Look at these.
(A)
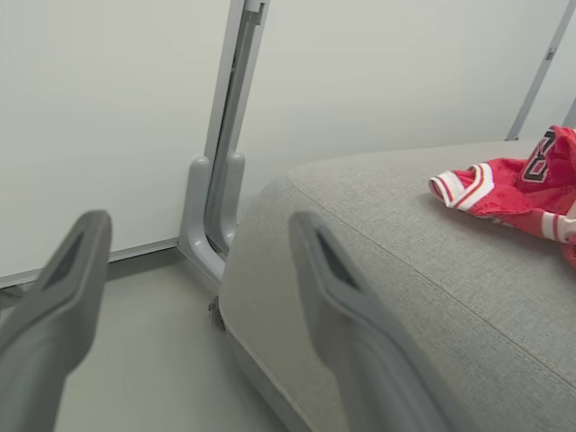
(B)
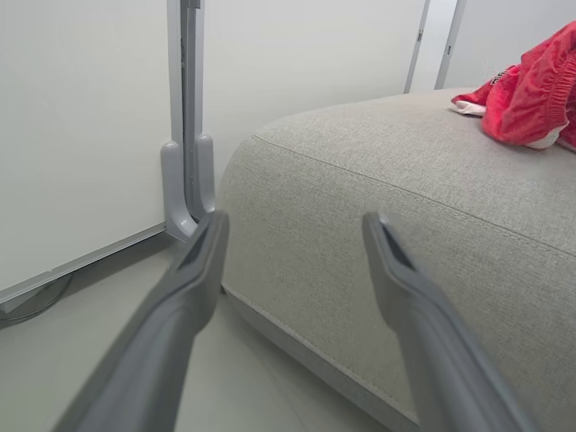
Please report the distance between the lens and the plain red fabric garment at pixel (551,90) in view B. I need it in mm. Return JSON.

{"value_mm": 313}

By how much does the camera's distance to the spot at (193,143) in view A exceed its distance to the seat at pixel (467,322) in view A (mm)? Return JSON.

{"value_mm": 370}

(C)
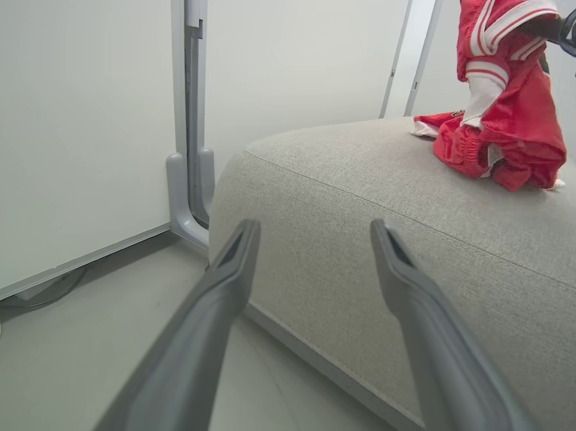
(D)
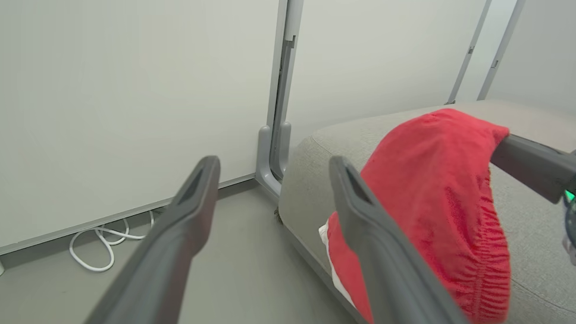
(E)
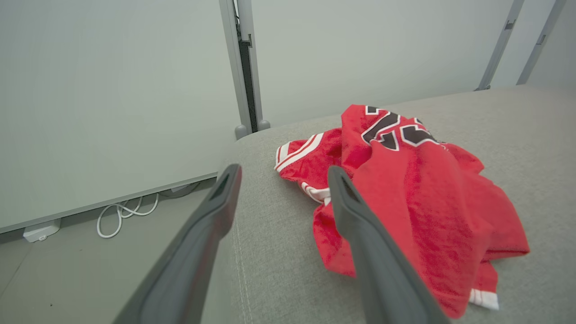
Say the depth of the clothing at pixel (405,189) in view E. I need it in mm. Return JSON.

{"value_mm": 172}

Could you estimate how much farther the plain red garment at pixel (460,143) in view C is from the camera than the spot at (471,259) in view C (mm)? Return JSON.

{"value_mm": 76}

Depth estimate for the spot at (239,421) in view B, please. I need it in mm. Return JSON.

{"value_mm": 467}

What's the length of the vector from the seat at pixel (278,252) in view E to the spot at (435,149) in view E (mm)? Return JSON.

{"value_mm": 178}

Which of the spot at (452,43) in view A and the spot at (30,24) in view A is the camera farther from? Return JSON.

{"value": "spot at (452,43) in view A"}

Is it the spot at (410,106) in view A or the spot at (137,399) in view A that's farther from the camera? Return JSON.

{"value": "spot at (410,106) in view A"}

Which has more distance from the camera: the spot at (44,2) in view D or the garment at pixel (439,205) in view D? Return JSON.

{"value": "spot at (44,2) in view D"}

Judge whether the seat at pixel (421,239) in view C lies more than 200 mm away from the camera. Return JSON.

{"value": true}

